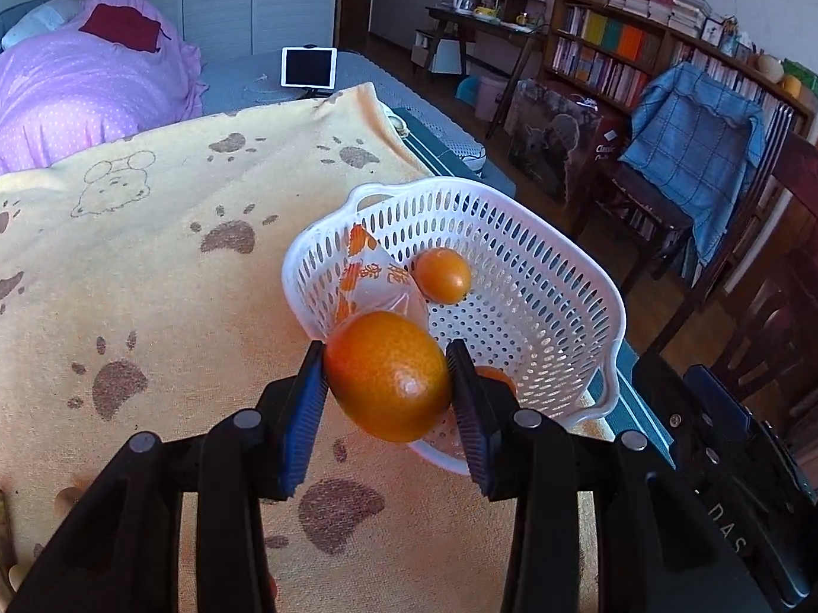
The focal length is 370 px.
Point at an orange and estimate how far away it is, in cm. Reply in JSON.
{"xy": [388, 376], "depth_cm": 9.6}
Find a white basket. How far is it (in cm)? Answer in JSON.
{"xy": [557, 245], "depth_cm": 22.2}
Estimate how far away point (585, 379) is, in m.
0.162
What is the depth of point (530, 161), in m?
1.855
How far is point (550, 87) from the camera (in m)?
1.631
